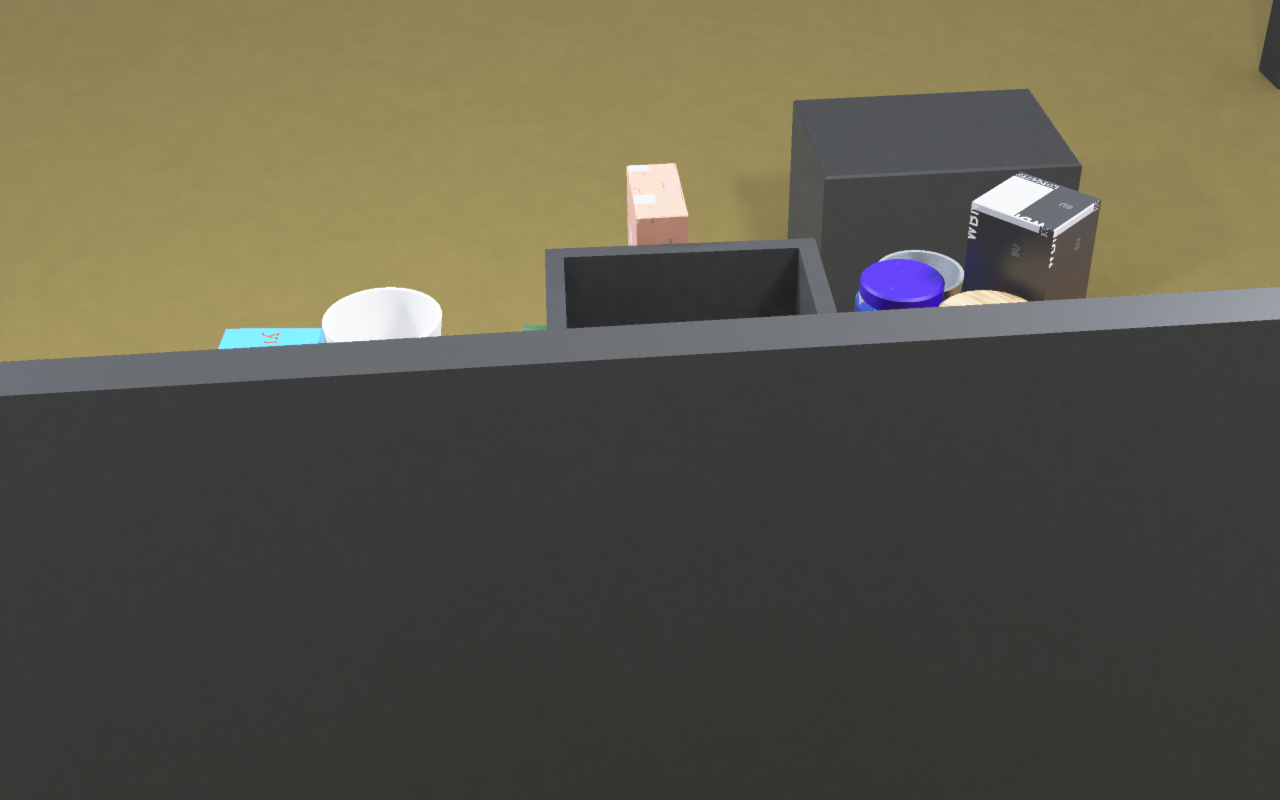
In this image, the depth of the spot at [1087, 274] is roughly 1.26m.
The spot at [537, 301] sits 3.02m from the camera.
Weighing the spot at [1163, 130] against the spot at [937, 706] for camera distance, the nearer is the spot at [937, 706].
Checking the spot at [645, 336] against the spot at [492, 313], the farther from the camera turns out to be the spot at [492, 313].
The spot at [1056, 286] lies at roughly 1.23m from the camera.
